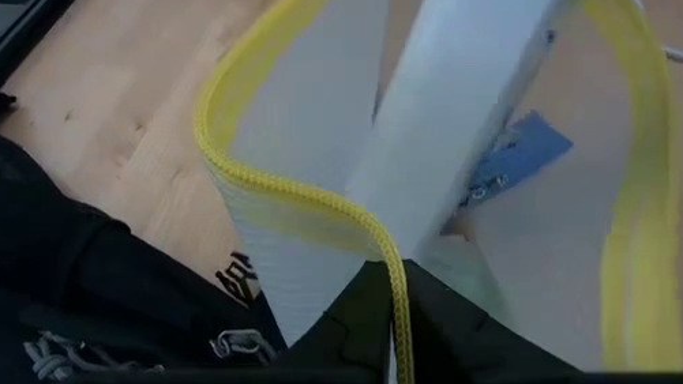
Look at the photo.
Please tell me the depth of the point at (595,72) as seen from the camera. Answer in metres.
Roughly 0.297 metres
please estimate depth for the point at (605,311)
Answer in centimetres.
Roughly 22.1 centimetres
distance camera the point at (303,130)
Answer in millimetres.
Roughly 163 millimetres
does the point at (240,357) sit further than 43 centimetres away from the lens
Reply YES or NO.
NO
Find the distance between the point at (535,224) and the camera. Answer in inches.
Roughly 9.8 inches
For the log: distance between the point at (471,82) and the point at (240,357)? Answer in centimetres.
Roughly 15.9 centimetres
